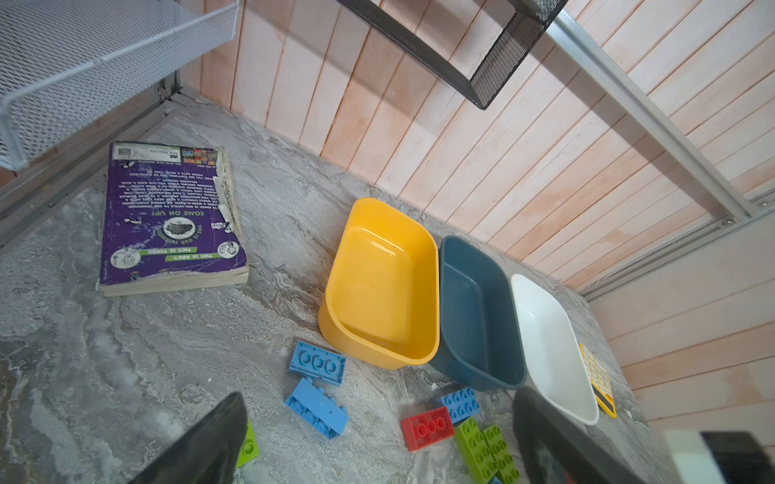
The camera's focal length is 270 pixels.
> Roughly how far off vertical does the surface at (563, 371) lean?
about 3°
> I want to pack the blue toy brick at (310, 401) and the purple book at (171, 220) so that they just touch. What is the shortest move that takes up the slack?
about 128 millimeters
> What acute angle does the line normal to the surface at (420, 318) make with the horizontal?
about 8°
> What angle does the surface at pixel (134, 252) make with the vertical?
about 85°
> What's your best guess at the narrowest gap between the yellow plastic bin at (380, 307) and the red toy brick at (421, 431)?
about 52 millimeters
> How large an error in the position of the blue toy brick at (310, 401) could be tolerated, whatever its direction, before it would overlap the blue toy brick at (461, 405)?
about 147 millimeters
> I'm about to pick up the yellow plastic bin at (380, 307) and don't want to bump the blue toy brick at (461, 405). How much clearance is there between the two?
about 58 millimeters
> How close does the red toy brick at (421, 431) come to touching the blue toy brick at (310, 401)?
about 81 millimeters
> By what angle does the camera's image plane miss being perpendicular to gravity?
about 51°
